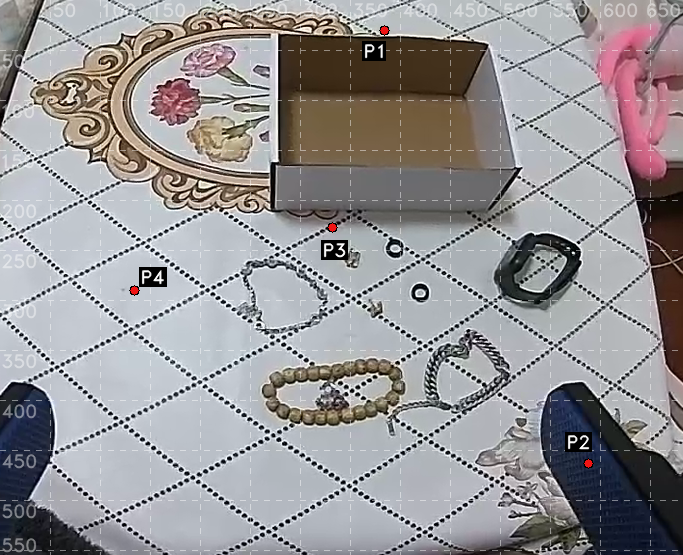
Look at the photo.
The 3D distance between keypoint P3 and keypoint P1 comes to 0.22 metres.
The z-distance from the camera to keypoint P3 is 0.46 metres.
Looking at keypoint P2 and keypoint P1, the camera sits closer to keypoint P2.
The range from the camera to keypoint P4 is 0.42 metres.
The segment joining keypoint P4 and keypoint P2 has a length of 0.38 metres.
